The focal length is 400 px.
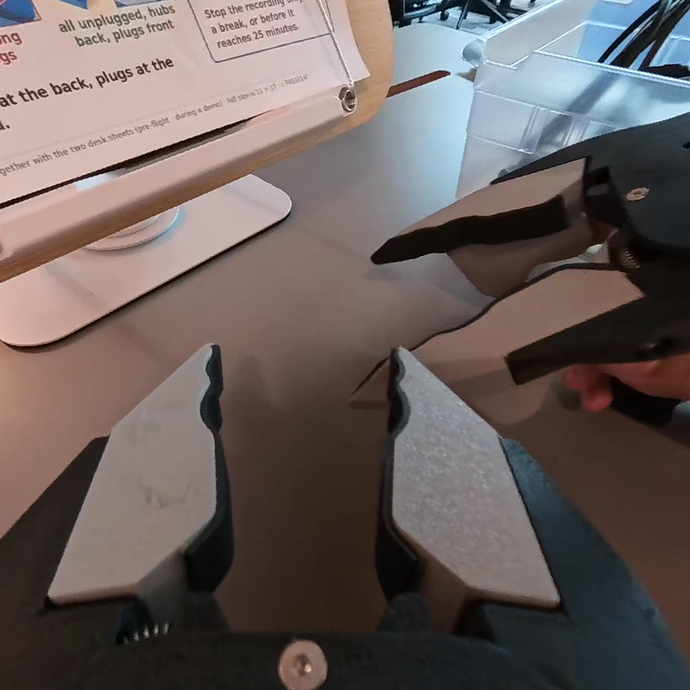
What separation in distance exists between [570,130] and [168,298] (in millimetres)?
266

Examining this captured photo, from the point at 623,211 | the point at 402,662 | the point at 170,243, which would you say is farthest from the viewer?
the point at 170,243

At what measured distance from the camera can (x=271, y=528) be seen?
0.536ft

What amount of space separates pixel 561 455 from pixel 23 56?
278 mm

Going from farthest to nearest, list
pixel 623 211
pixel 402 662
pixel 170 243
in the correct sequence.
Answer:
1. pixel 170 243
2. pixel 623 211
3. pixel 402 662

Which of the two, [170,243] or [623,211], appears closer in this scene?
[623,211]

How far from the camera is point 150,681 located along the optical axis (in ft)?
0.138

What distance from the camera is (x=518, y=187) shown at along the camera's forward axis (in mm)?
192

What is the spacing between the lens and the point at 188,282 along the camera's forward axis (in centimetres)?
26.5

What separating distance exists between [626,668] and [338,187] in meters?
0.353

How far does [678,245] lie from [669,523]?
125 millimetres

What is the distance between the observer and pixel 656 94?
24.0 centimetres

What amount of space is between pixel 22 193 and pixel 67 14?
0.072 m

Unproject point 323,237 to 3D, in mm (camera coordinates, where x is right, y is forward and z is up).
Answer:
(-19, 308, 77)

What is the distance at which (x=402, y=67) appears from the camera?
56.2 centimetres

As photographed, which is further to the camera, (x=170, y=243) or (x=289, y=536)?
(x=170, y=243)

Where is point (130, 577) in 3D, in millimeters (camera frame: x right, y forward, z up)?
(-34, 57, -37)

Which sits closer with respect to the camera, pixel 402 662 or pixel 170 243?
pixel 402 662

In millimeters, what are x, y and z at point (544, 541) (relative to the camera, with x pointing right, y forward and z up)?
(33, 69, -34)

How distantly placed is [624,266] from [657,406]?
0.104 meters

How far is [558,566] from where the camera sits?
0.215ft

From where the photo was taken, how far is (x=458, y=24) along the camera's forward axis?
11.292 ft

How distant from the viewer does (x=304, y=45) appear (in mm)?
230
